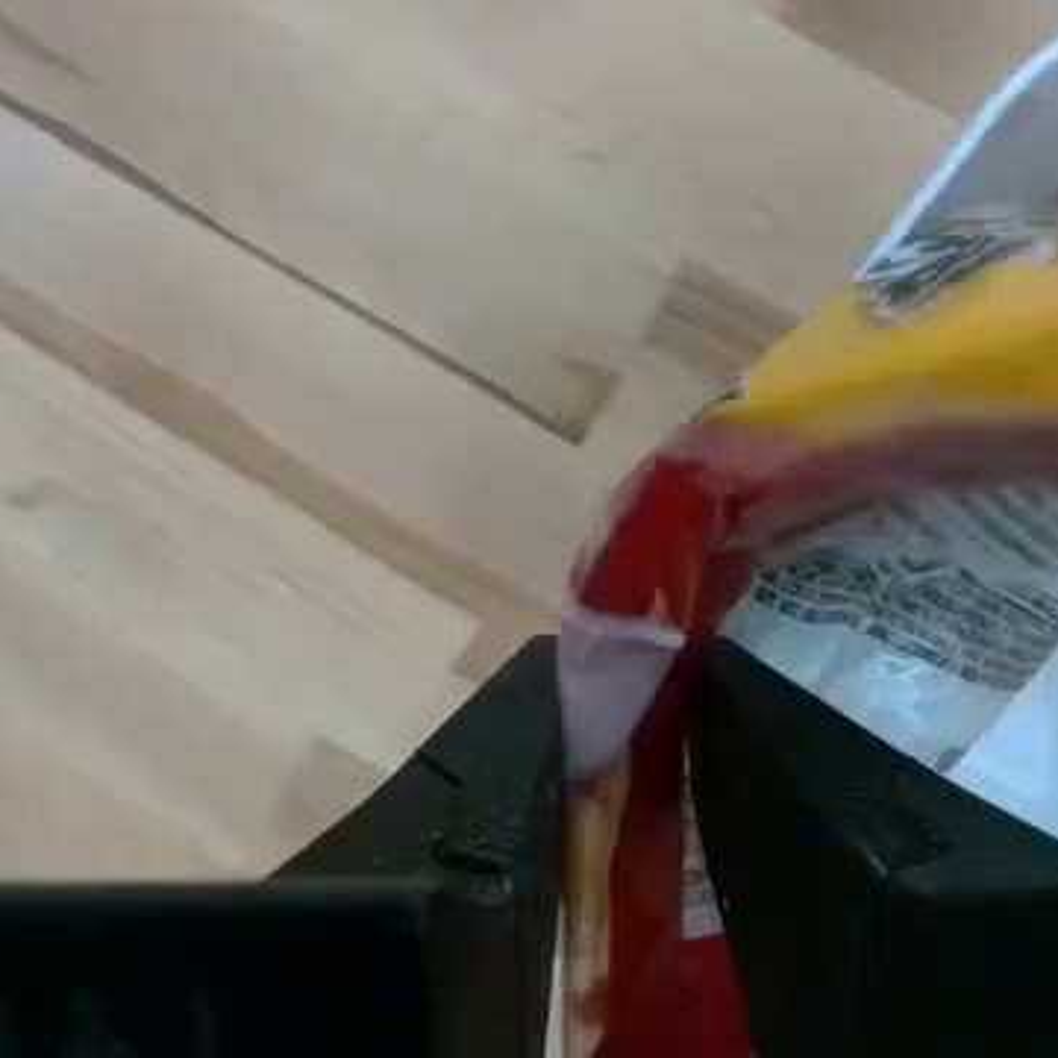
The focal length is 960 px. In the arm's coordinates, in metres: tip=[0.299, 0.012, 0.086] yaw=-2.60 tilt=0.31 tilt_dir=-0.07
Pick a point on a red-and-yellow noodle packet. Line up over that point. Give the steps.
Red-and-yellow noodle packet: pixel (1053, 362)
Going straight down, the gripper lands at: (648, 688)
Offset right in the image: about 0.038 m
Offset up in the image: about 0.036 m
Image right, in the arm's axes = (cos(yaw), sin(yaw)) = (cos(-2.60), sin(-2.60)) = (-0.857, -0.516)
Image up, in the arm's axes = (-sin(yaw), cos(yaw)) = (0.516, -0.857)
Move = offset right * image right + offset up * image up = 0.038 * (-0.857, -0.516) + 0.036 * (0.516, -0.857) = (-0.014, -0.050) m
Goal = tip + move = (0.299, 0.012) + (-0.014, -0.050) = (0.285, -0.038) m
Length of the move = sqrt((-0.014)^2 + (-0.050)^2) = 0.052 m
Lined up before the move (within 0.02 m)? 0.052 >= 0.02, so no
